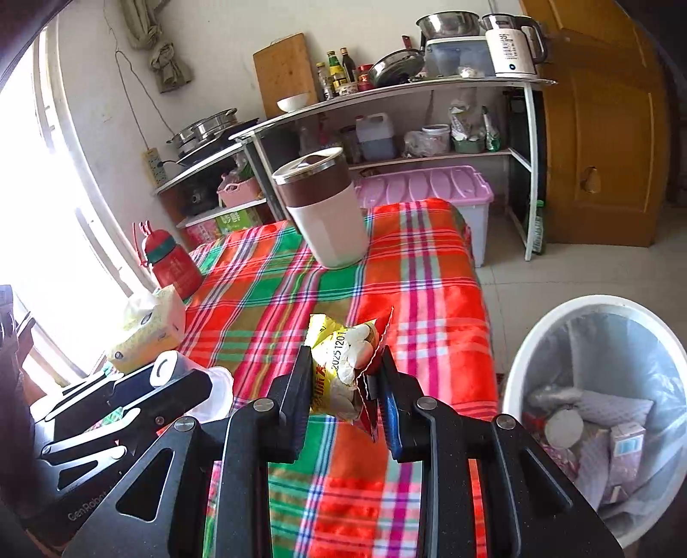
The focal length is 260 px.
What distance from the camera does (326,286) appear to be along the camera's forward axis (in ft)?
1.00

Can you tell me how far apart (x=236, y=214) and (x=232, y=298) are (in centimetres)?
95.3

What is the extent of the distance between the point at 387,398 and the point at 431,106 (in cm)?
130.5

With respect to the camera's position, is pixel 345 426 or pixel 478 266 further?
pixel 478 266

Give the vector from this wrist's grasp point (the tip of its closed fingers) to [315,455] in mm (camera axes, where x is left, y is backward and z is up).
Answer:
(20, -37, -85)

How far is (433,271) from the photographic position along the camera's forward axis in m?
0.28

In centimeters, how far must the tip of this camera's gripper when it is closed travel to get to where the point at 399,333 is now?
11.0

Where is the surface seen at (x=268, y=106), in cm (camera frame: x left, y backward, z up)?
(37.1, -107.8, 93.3)

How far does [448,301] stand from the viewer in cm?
23.7

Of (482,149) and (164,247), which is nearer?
(164,247)

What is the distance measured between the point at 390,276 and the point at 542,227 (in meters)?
0.93

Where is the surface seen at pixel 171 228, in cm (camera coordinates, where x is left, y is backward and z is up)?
(95.3, -123.6, 33.7)

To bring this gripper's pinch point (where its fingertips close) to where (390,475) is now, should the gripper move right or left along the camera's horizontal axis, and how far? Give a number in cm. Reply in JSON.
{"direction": "right", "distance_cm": 3.2}

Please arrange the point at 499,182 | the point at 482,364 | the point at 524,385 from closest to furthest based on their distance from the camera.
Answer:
1. the point at 524,385
2. the point at 482,364
3. the point at 499,182

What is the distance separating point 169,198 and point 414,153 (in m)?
1.29

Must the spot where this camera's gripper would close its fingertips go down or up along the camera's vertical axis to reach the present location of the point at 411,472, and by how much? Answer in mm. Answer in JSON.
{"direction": "down", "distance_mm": 84}

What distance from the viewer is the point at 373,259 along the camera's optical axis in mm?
320

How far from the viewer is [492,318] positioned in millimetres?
777

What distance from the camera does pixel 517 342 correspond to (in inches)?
26.80

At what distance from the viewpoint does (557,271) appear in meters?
0.80

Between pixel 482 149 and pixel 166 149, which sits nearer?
pixel 482 149

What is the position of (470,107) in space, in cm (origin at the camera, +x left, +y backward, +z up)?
(-49.3, -74.3, 69.1)

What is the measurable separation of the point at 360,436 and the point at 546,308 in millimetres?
895

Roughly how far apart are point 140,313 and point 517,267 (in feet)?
3.83

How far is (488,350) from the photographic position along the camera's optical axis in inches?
7.55

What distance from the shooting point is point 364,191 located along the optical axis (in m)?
1.01

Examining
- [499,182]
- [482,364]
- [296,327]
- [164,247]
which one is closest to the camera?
[482,364]
